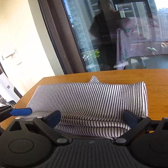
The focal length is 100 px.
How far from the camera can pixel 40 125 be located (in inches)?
2.88

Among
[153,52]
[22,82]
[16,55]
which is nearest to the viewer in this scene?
[153,52]

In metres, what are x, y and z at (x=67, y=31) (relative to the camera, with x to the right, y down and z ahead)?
(-0.106, -0.313, 0.539)

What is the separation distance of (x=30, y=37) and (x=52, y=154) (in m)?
0.628

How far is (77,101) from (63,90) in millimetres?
41

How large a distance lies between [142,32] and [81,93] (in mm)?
514

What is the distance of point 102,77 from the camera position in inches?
11.47

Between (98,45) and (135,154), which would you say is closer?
(135,154)

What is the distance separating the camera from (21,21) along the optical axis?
1.475 ft

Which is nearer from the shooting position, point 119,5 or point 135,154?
point 135,154

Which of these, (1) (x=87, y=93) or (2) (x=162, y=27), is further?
(2) (x=162, y=27)

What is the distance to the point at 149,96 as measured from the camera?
0.555 ft

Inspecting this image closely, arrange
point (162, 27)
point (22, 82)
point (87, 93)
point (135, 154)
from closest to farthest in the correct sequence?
point (135, 154), point (87, 93), point (162, 27), point (22, 82)

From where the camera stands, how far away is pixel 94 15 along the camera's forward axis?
471 millimetres

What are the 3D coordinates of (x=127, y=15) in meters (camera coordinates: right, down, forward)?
(0.226, -0.375, 0.408)

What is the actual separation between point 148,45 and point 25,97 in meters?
0.675

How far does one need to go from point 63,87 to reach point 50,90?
0.032 metres

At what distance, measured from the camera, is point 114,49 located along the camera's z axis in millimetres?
558

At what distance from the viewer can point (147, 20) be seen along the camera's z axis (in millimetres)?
374

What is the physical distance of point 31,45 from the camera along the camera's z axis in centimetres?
52.2

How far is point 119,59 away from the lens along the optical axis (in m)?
0.580

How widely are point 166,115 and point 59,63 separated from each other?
0.610 metres

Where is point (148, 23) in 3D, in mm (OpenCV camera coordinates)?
(338, -334, 383)
